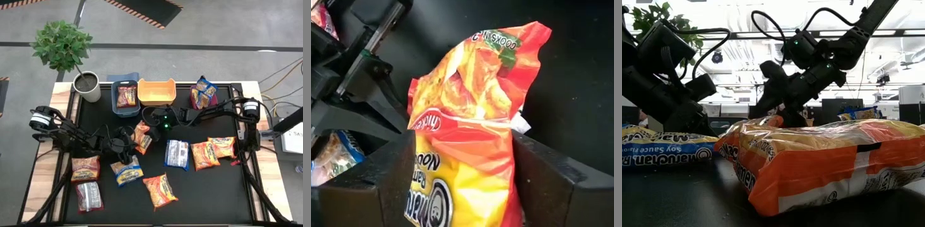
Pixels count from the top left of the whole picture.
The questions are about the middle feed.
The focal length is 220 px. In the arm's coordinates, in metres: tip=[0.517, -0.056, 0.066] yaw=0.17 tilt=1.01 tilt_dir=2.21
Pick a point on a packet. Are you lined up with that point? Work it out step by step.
Packet: pixel (464, 118)
Spot straight below the gripper: (464, 140)
Offset right in the image ~ 0.006 m
Offset up in the image ~ 0.006 m
Image right, in the arm's axes = (cos(yaw), sin(yaw)) = (cos(0.17), sin(0.17)) = (0.986, 0.169)
Image up, in the arm's axes = (-sin(yaw), cos(yaw)) = (-0.169, 0.986)
Move = offset right * image right + offset up * image up = 0.006 * (0.986, 0.169) + 0.006 * (-0.169, 0.986) = (0.005, 0.007) m
Target = tip + move = (0.517, -0.056) + (0.005, 0.007) = (0.522, -0.049) m
Length of the move = sqrt(0.005**2 + 0.007**2) = 0.009 m
Lined up (within 0.02 m)? 0.009 < 0.02, so yes
